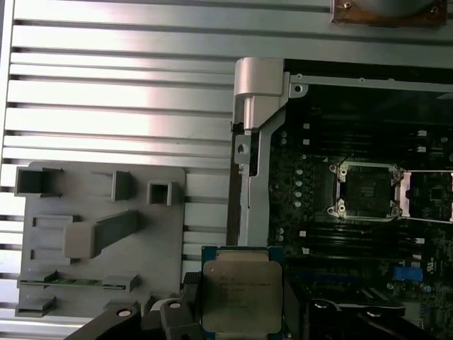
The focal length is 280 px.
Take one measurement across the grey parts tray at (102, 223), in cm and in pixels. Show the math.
True size ~ 21.7 cm
Edge pixels: (23, 239), (181, 239)
Size in pixels = 181 - 23 = 158 px
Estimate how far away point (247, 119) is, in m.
0.23
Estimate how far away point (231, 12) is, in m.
0.40
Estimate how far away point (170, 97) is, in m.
0.40
